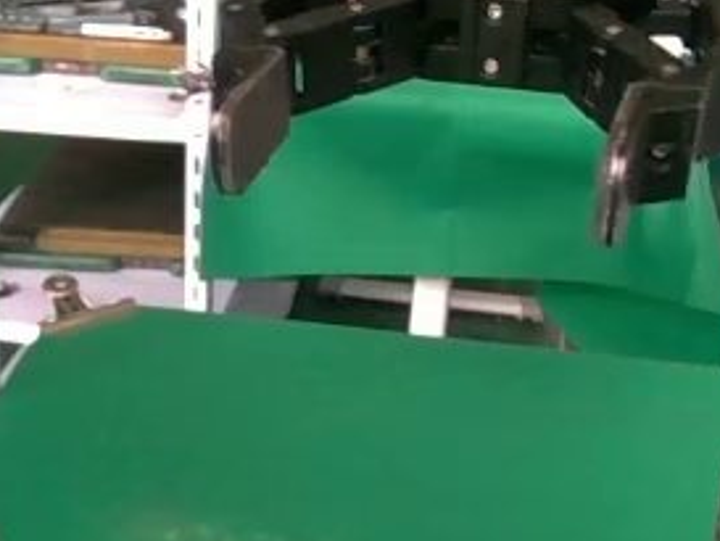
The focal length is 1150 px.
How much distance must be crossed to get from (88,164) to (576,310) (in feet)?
3.732

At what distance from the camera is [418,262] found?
5.788 feet

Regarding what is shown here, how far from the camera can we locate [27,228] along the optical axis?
2.155m

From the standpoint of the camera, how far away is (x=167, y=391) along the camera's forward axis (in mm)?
768

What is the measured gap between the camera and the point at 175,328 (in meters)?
0.844

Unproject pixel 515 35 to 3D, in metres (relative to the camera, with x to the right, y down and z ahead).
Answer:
(0.044, -0.067, 0.350)

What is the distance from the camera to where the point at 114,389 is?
76.6 cm

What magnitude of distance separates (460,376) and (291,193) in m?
0.932

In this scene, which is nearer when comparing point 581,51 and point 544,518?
point 581,51

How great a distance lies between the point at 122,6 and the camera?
6.698 ft

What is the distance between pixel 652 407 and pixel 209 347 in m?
0.316

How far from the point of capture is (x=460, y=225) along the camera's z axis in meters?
1.736

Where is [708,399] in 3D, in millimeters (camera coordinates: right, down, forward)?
(246, 94, 833)

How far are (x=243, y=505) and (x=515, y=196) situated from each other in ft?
3.616

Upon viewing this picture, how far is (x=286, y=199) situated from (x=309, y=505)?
3.524 feet

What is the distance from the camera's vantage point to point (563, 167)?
5.503ft

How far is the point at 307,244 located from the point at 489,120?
0.322 meters

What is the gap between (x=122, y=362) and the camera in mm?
793

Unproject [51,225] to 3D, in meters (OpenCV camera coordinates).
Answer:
(-0.587, -0.083, 2.164)
